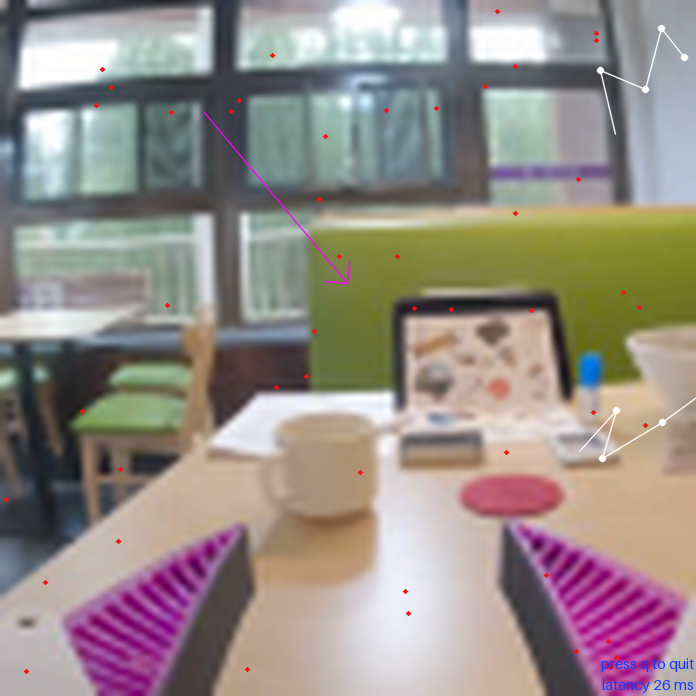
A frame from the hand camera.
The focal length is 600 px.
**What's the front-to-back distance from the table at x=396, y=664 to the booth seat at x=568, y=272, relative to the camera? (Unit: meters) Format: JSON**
{"estimate_m": 1.13}

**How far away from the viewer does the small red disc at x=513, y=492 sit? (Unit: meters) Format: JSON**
{"estimate_m": 0.50}

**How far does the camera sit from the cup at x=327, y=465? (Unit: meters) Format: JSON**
{"estimate_m": 0.47}

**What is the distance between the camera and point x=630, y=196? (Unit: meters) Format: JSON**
{"estimate_m": 3.15}

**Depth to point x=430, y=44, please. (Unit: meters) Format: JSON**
{"estimate_m": 3.08}

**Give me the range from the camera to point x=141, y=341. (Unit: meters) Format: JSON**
{"estimate_m": 3.02}

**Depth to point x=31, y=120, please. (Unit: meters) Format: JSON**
{"estimate_m": 3.10}

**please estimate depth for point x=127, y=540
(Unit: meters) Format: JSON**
{"estimate_m": 0.44}

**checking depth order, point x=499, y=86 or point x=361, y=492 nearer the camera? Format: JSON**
{"estimate": "point x=361, y=492"}

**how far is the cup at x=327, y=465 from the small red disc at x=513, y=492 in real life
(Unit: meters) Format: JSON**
{"estimate_m": 0.17}

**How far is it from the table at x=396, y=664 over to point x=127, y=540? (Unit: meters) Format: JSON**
{"estimate_m": 0.25}

